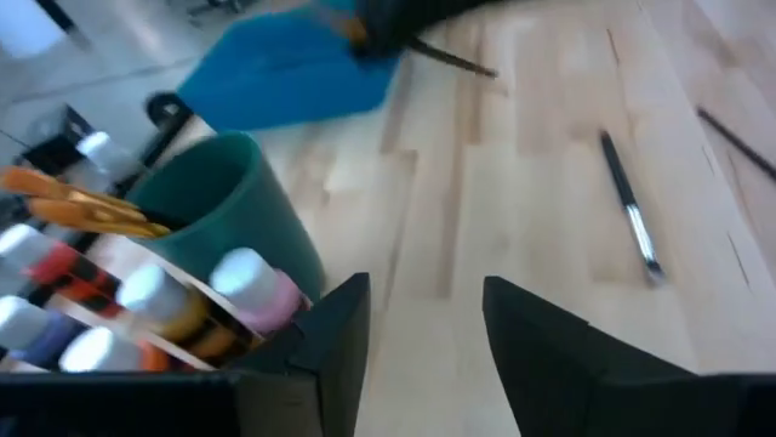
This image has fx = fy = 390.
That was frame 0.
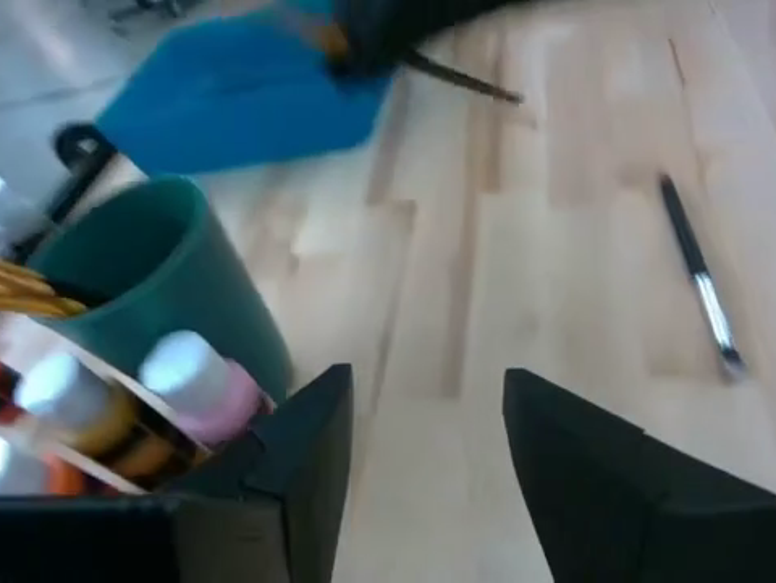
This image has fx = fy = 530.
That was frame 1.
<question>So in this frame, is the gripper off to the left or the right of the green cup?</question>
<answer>Right</answer>
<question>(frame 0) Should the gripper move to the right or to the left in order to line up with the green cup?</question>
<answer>Left</answer>
